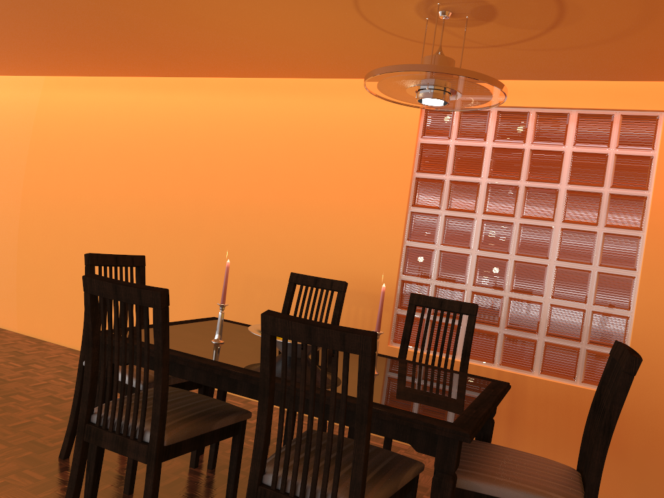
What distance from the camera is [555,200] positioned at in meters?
2.65

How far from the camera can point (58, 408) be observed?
2.74m

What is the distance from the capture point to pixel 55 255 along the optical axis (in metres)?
3.98

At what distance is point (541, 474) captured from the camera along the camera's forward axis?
5.19 ft

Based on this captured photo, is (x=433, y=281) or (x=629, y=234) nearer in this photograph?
(x=629, y=234)

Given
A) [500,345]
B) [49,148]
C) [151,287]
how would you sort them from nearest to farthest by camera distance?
[151,287], [500,345], [49,148]

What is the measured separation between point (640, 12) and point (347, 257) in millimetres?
1807

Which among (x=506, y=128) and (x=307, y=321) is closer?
(x=307, y=321)

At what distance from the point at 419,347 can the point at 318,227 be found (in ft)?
2.76

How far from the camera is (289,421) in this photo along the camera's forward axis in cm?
135

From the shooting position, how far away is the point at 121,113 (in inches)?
148

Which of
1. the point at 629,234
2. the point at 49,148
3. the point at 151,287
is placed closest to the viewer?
the point at 151,287

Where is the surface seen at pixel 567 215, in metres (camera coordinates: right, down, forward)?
(1.08, -0.15, 2.63)

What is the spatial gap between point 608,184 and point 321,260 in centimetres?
145

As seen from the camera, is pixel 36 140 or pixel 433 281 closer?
pixel 433 281

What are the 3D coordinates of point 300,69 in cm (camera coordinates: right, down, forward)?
(-14, -81, 258)

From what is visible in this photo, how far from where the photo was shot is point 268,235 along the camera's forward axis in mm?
3268

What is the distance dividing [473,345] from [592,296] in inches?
23.1

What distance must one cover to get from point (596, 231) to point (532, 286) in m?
0.37

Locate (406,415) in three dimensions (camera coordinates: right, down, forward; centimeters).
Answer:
(18, 41, 142)

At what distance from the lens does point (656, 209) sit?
2465 millimetres

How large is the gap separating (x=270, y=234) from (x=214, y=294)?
0.51m

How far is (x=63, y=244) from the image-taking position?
3949 mm
